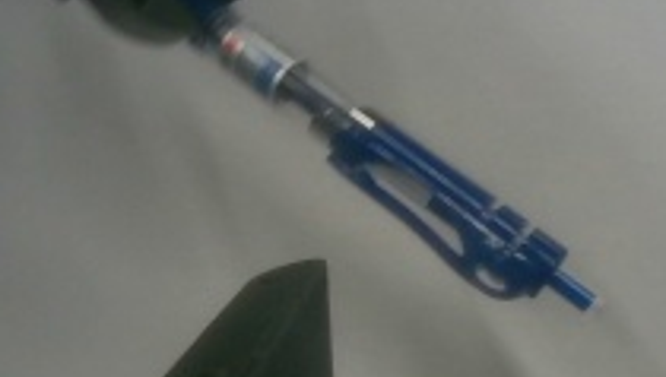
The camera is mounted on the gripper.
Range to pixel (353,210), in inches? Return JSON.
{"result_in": 7.2}
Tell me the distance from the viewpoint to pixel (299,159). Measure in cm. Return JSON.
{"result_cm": 19.7}
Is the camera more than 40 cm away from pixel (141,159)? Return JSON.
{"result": false}
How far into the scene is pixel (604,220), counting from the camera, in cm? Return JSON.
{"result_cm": 17.2}
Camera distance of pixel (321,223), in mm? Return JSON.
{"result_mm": 183}
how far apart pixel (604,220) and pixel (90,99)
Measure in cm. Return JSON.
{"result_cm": 15.1}
